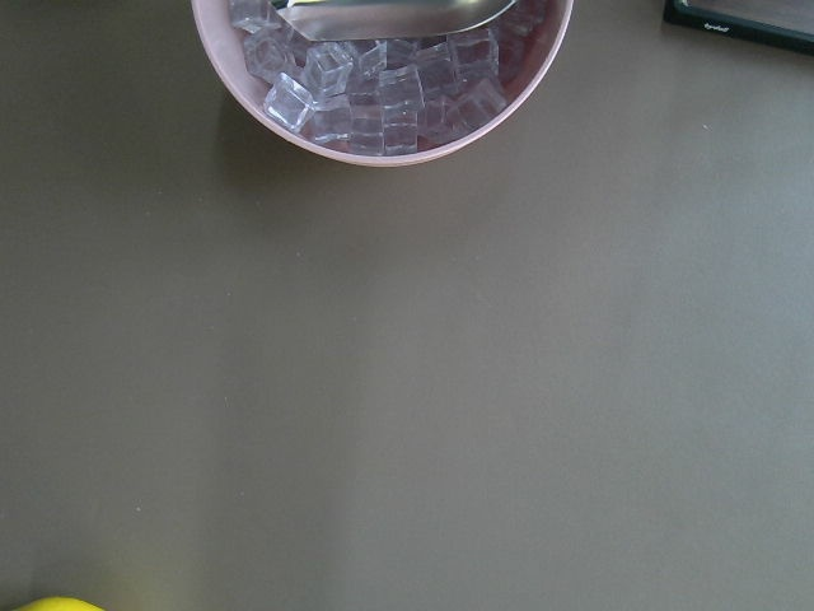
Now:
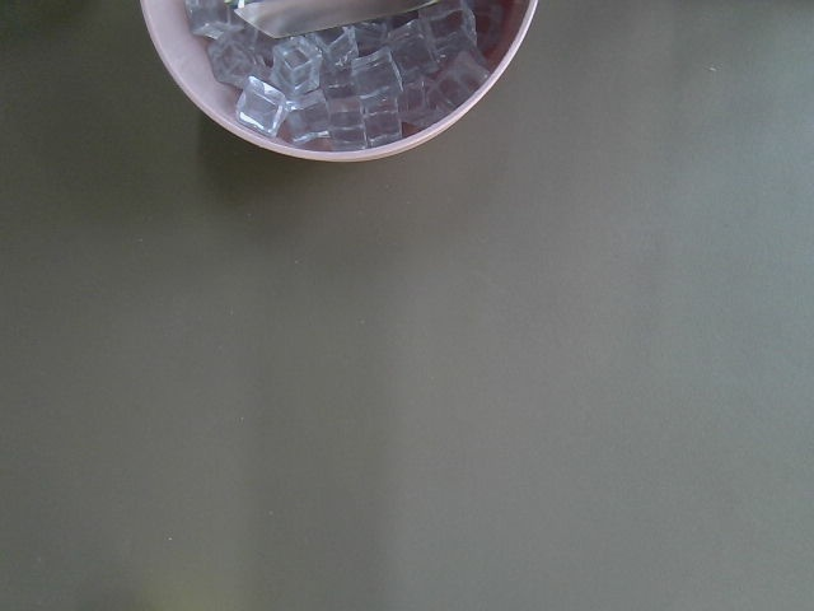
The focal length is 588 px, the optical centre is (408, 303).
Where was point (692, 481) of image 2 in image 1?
[645, 505]
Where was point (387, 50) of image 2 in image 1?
[414, 67]
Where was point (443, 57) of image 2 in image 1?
[464, 82]
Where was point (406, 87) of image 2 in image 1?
[427, 104]
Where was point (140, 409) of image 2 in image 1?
[125, 378]
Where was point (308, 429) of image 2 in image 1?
[289, 416]
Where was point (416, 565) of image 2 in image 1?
[377, 559]
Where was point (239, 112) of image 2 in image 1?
[267, 106]
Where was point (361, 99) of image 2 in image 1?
[384, 109]
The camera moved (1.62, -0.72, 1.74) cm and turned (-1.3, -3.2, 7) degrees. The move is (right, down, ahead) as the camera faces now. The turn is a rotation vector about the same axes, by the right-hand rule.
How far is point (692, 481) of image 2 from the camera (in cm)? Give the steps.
Match in image 1: (645, 505)
Lens distortion: small
Without the rotation = (645, 505) rotated by (1.3, 3.2, -7) degrees = (705, 462)
Disparity in y = 462 - 481 = -19 px
Pixels from centre = 462 - 303 = 159 px
Depth = (focal length * move down - pixels from centre * move ahead) / disparity = (588 * (-0.72) - 159 * 1.74) / (-19) = (-423.36 - 276.66) / (-19) = -700.02 / (-19) = 36.8 cm
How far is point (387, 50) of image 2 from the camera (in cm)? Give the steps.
Match in image 1: (414, 67)
Lens distortion: small
Without the rotation = (414, 67) rotated by (1.3, 3.2, -7) degrees = (417, 50)
Disparity in x = 417 - 387 = 30 px
Pixels from centre = 417 - 408 = 9 px
Depth = (focal length * move right - pixels from centre * move ahead) / disparity = (588 * 1.62 - 9 * 1.74) / 30 = (952.56 - 15.66) / 30 = 936.9 / 30 = 31.2 cm
